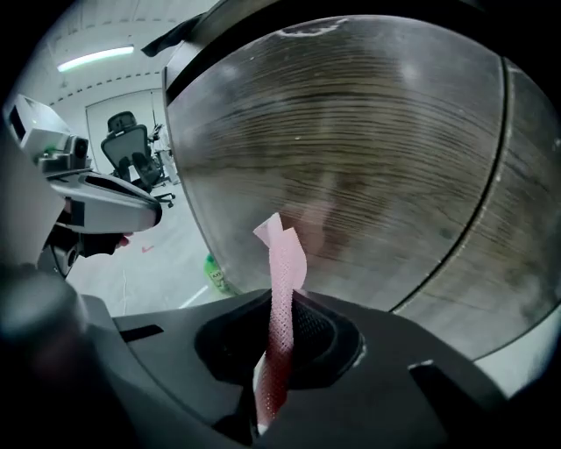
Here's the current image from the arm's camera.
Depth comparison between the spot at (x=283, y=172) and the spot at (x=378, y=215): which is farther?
The spot at (x=283, y=172)
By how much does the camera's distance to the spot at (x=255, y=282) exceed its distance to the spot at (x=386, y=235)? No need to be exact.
About 18 centimetres
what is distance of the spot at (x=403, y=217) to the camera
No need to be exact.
About 7 centimetres
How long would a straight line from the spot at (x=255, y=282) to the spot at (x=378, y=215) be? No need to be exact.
About 26 centimetres
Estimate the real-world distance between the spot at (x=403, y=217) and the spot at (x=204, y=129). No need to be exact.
About 21 centimetres
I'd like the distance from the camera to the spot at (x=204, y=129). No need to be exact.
About 12 centimetres
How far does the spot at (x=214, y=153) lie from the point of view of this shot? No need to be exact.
About 13 centimetres
